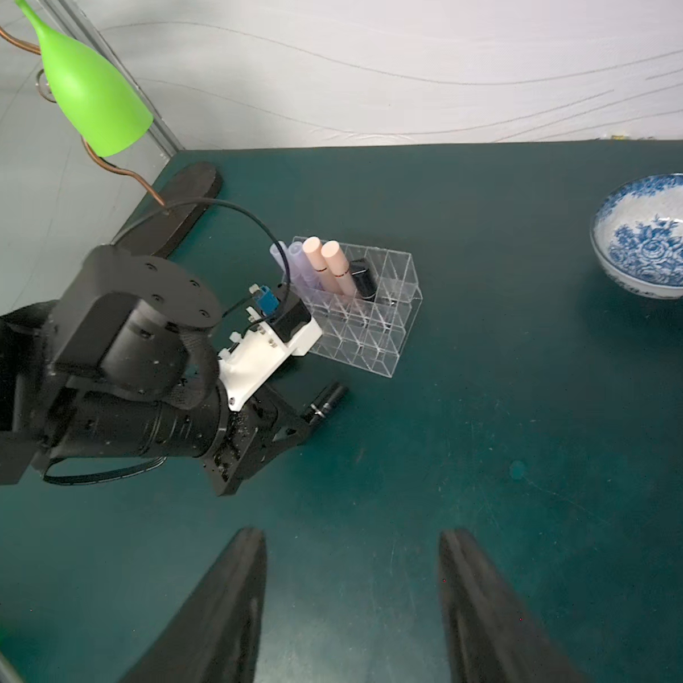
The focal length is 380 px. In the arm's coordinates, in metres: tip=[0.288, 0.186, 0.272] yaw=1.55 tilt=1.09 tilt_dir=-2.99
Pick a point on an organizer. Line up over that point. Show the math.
Organizer: at (367, 342)
Where the gripper would land: (448, 595)
Offset right in the picture ~ -0.056 m
Offset up in the picture ~ 0.222 m
Picture right, in the arm's axes = (cos(yaw), sin(yaw)) = (cos(1.55), sin(1.55)) = (0.021, 1.000)
Picture up, in the arm's axes = (-sin(yaw), cos(yaw)) = (-1.000, 0.021)
Move = offset right * picture right + offset up * picture up = -0.056 * (0.021, 1.000) + 0.222 * (-1.000, 0.021) = (-0.223, -0.051) m
Goal = tip + move = (0.288, 0.186) + (-0.223, -0.051) = (0.065, 0.135) m
Length of the move = sqrt((-0.223)**2 + (-0.051)**2) = 0.229 m
Lined up already (within 0.02 m)? 0.229 >= 0.02, so no
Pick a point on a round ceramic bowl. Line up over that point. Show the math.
Round ceramic bowl: at (678, 231)
Where the gripper would land: (448, 595)
Offset right in the picture ~ 0.245 m
Offset up in the picture ~ 0.257 m
Picture right, in the arm's axes = (cos(yaw), sin(yaw)) = (cos(1.55), sin(1.55)) = (0.021, 1.000)
Picture up, in the arm's axes = (-sin(yaw), cos(yaw)) = (-1.000, 0.021)
Move = offset right * picture right + offset up * picture up = 0.245 * (0.021, 1.000) + 0.257 * (-1.000, 0.021) = (-0.252, 0.250) m
Goal = tip + move = (0.288, 0.186) + (-0.252, 0.250) = (0.036, 0.436) m
Length of the move = sqrt((-0.252)**2 + 0.250**2) = 0.355 m
Lined up already (within 0.02 m)? 0.355 >= 0.02, so no
